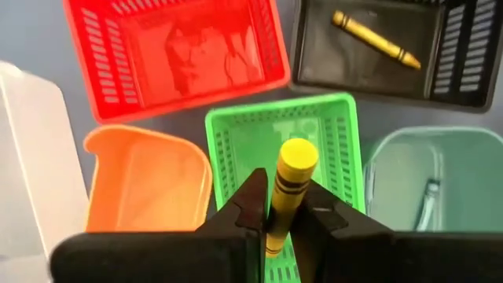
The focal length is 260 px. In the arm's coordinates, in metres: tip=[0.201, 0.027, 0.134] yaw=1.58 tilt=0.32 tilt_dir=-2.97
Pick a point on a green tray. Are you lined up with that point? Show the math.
Green tray: pixel (248, 130)
Going straight down, the gripper lands at: (268, 152)
Gap right in the picture ≈ -0.019 m
Gap up in the picture ≈ 0.021 m
Picture right, in the arm's axes = (cos(yaw), sin(yaw)) = (cos(1.58), sin(1.58)) = (-0.009, 1.000)
Picture up, in the arm's axes = (-sin(yaw), cos(yaw)) = (-1.000, -0.009)
Move = gap right · picture right + gap up · picture up = -0.019 · (-0.009, 1.000) + 0.021 · (-1.000, -0.009) = (-0.021, -0.019) m
New position = tip + move = (0.201, 0.027) + (-0.021, -0.019) = (0.180, 0.008) m
Length of the move = √((-0.021)² + (-0.019)²) = 0.028 m
Lined up (within 0.02 m)? 0.028 ≥ 0.02, so no
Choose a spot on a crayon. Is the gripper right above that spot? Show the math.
Crayon: pixel (341, 20)
Going straight down, the gripper lands at: (268, 152)
Gap right in the picture ≈ 0.065 m
Gap up in the picture ≈ 0.120 m
Picture right, in the arm's axes = (cos(yaw), sin(yaw)) = (cos(1.58), sin(1.58)) = (-0.009, 1.000)
Picture up, in the arm's axes = (-sin(yaw), cos(yaw)) = (-1.000, -0.009)
Move = gap right · picture right + gap up · picture up = 0.065 · (-0.009, 1.000) + 0.120 · (-1.000, -0.009) = (-0.121, 0.064) m
New position = tip + move = (0.201, 0.027) + (-0.121, 0.064) = (0.080, 0.091) m
Length of the move = √((-0.121)² + 0.064²) = 0.137 m
Lined up (within 0.02 m)? 0.137 ≥ 0.02, so no
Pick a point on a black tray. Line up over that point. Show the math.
Black tray: pixel (448, 31)
Going straight down, the gripper lands at: (268, 152)
Gap right in the picture ≈ 0.160 m
Gap up in the picture ≈ 0.110 m
Picture right, in the arm's axes = (cos(yaw), sin(yaw)) = (cos(1.58), sin(1.58)) = (-0.009, 1.000)
Picture up, in the arm's axes = (-sin(yaw), cos(yaw)) = (-1.000, -0.009)
Move = gap right · picture right + gap up · picture up = 0.160 · (-0.009, 1.000) + 0.110 · (-1.000, -0.009) = (-0.111, 0.159) m
New position = tip + move = (0.201, 0.027) + (-0.111, 0.159) = (0.090, 0.186) m
Length of the move = √((-0.111)² + 0.159²) = 0.194 m
Already lined up (within 0.02 m)? 0.194 ≥ 0.02, so no
